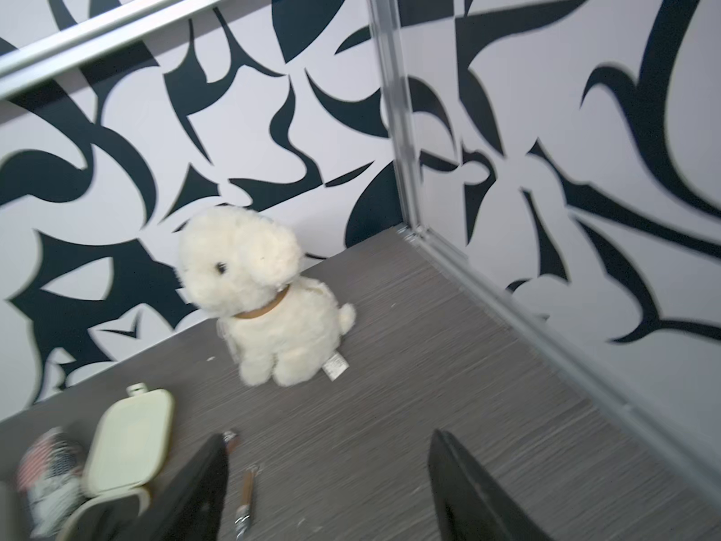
Query: How far do you reckon the brown clipper at (247,497) is from the surface at (690,184) in centimetres?
Result: 33.7 cm
Query: Camera-to-surface at (396,35) range in centimetres?
Result: 46.0 cm
Query: Can you tell how far the brown clipper at (247,497) is from the camera in centimetres?
Result: 7.7 cm
Query: Quick one: depth of the surface at (230,404) in centimetres?
Result: 41.5 cm
Query: is the surface at (227,269) behind the surface at (182,87) depth-wise
Reply YES or NO.
Result: NO
Query: what depth is the surface at (508,227) at
Use centimetres.
Result: 43.0 cm
Query: Camera-to-surface at (566,344) range in centimetres?
Result: 35.4 cm
